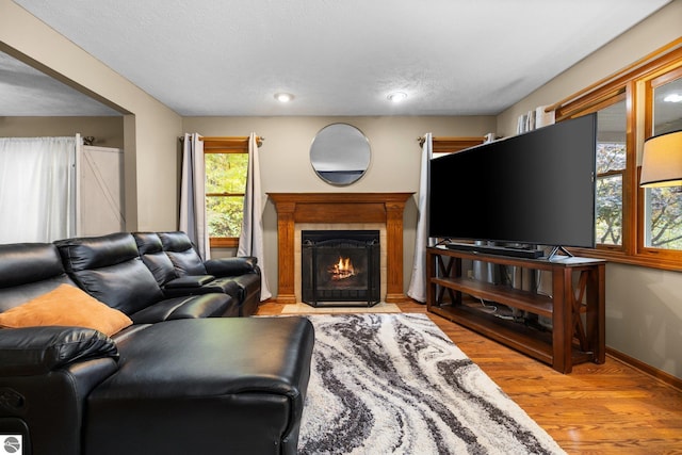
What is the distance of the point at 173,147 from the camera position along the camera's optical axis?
382 cm

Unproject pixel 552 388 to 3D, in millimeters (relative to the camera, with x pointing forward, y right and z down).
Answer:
(1918, 1349, 1026)

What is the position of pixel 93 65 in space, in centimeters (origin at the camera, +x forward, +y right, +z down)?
(258, -212, -139)

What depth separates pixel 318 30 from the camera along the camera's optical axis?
221cm

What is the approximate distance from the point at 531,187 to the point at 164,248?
3400 mm

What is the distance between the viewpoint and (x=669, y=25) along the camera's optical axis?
1.98 metres

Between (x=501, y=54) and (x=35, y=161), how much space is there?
5180mm

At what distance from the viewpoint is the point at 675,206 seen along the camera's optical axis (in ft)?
6.59

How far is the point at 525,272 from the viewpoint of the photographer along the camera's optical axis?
10.2ft

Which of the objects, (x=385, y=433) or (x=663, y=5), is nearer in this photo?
(x=385, y=433)

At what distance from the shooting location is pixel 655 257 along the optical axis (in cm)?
206

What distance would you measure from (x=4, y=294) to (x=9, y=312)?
0.55ft

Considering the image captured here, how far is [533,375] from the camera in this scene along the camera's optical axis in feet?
6.81

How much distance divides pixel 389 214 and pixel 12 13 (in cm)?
361

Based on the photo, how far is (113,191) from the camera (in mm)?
3273

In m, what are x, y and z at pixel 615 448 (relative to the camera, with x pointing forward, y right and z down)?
(1.41, 1.28, 1.03)

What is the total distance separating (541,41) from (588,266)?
1768 mm

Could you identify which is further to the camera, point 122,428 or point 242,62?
point 242,62

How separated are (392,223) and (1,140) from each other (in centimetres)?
491

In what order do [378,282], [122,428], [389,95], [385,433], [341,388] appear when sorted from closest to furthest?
[122,428] < [385,433] < [341,388] < [389,95] < [378,282]

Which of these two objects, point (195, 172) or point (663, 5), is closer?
point (663, 5)

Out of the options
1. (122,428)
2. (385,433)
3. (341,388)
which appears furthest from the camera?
(341,388)

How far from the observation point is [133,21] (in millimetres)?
2104
